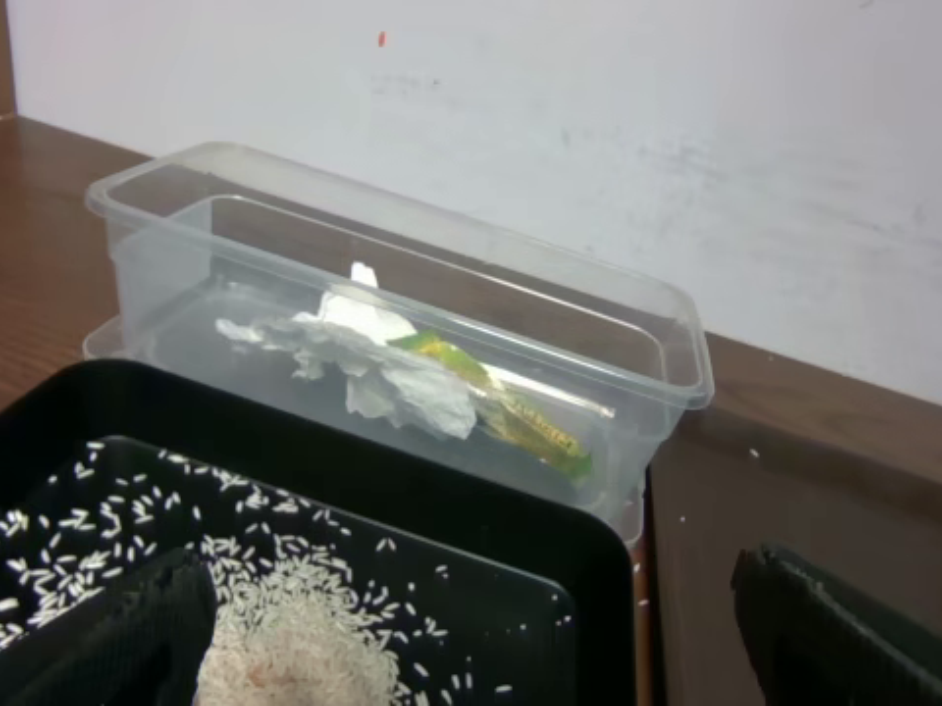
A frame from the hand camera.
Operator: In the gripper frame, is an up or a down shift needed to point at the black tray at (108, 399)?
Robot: down
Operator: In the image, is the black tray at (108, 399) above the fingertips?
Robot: yes
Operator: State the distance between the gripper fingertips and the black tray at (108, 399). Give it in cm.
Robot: 27.7 centimetres
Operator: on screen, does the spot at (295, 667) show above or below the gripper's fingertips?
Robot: below
